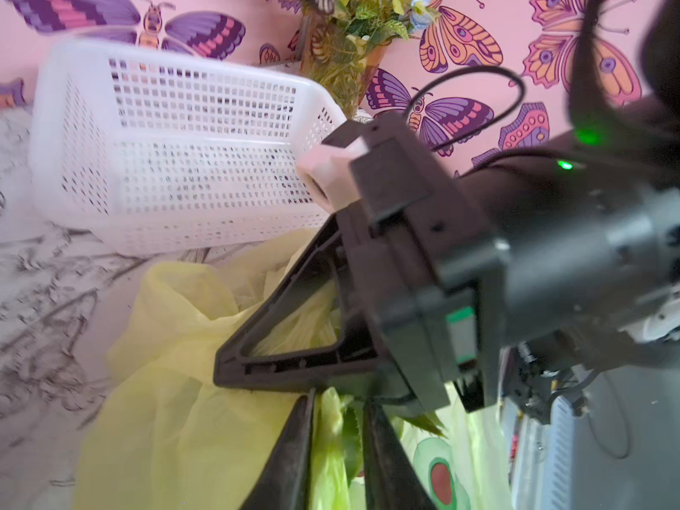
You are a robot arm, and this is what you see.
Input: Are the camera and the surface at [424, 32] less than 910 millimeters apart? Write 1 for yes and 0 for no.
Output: 1
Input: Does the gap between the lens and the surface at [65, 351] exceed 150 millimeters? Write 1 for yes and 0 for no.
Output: 1
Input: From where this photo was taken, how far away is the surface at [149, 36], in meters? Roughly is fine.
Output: Maybe 0.47 meters.
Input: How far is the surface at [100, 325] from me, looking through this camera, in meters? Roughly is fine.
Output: Its depth is about 0.28 meters.
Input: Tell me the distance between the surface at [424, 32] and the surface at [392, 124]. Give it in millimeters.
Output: It comes to 667 millimeters.
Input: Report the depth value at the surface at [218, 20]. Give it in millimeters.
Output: 540 millimeters, roughly.
